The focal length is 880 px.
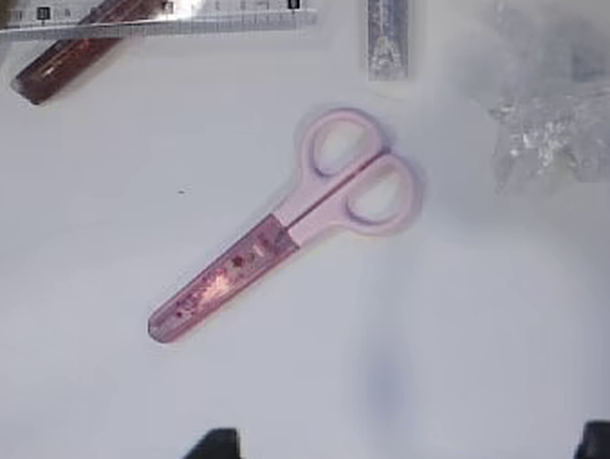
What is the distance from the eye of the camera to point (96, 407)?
369 mm

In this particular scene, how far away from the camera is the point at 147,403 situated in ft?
1.198

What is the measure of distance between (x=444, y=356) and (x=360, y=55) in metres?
0.125

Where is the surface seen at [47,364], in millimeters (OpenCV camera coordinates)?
(-103, 55, 375)

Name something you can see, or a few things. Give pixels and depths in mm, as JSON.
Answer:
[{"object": "crumpled plastic sheet", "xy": [582, 127], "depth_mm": 339}]

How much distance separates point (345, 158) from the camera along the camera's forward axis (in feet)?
1.169

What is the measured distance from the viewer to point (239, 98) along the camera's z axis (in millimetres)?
367

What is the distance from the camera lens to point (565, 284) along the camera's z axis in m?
0.336

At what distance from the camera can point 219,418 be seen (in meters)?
0.359

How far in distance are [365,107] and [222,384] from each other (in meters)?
0.125

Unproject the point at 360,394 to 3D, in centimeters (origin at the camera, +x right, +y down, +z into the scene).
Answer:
(2.2, 6.5, 34.8)

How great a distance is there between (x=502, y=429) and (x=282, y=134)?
0.480ft

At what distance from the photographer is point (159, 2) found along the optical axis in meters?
0.363

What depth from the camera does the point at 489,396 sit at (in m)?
0.339

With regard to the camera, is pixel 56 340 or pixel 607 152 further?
pixel 56 340

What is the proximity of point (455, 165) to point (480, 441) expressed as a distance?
0.109 m

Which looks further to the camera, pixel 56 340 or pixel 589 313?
pixel 56 340
